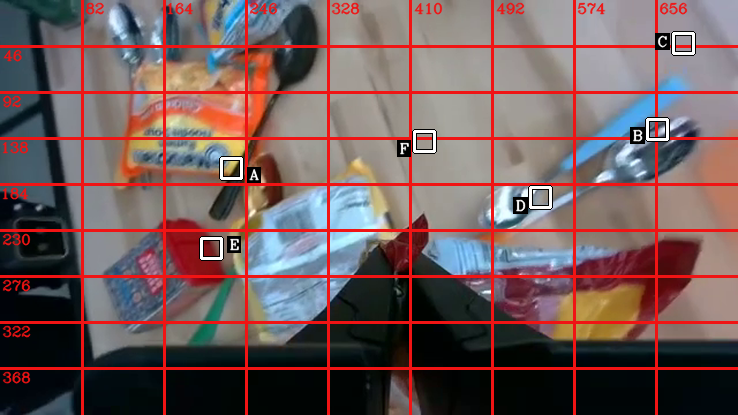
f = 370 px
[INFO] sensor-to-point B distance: 241 millimetres
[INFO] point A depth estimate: 334 millimetres
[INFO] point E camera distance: 342 millimetres
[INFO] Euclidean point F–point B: 155 millimetres
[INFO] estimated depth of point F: 302 millimetres
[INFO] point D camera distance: 270 millimetres
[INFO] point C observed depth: 255 millimetres
